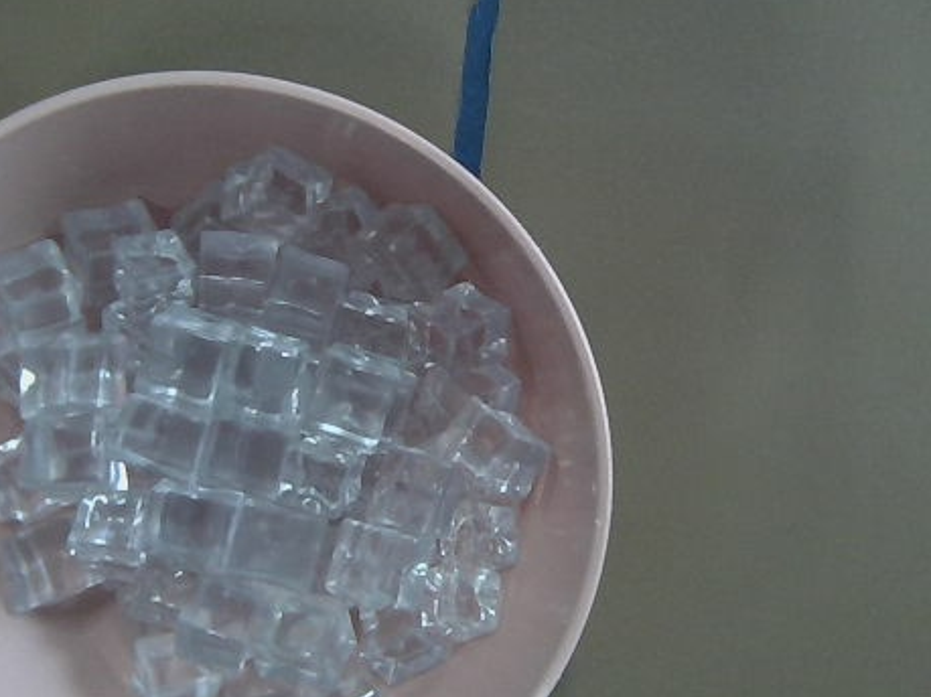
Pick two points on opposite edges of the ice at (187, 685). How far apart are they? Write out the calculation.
Real size: about 2.6 cm
Edges: (132, 685), (220, 685)
Size in pixels = 220 - 132 = 88 px
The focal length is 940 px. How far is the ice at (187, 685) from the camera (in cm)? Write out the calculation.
Depth = focal length * real size / size in pixels = 940 * 2.6 / 88 = 27.8 cm
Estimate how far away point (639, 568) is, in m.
0.331
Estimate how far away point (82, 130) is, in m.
0.240
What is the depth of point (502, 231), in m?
0.234
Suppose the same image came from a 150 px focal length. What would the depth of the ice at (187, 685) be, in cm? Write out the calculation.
Depth = focal length * real size / size in pixels = 150 * 2.6 / 88 = 4.4 cm
